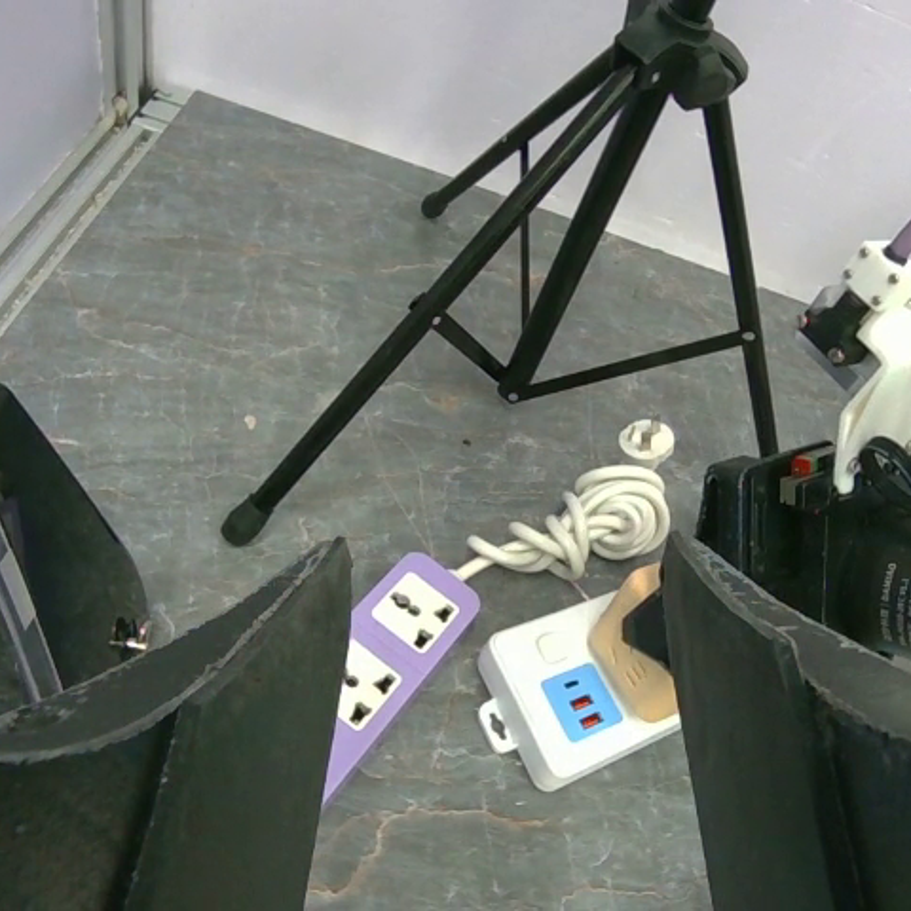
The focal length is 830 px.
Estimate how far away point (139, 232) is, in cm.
55.5
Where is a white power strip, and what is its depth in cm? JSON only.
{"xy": [555, 716], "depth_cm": 40.1}
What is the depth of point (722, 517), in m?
0.296
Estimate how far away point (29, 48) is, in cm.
54.6
